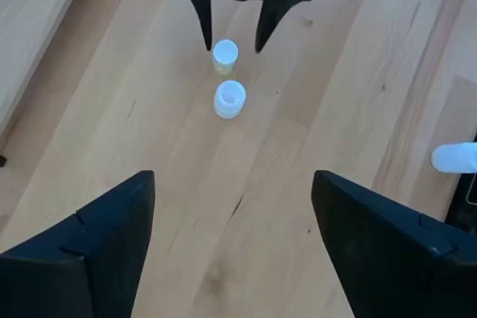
- Quick one: fingertip distance to the small white bottle at (465, 157)?
- 37.4 cm from the fingertips.
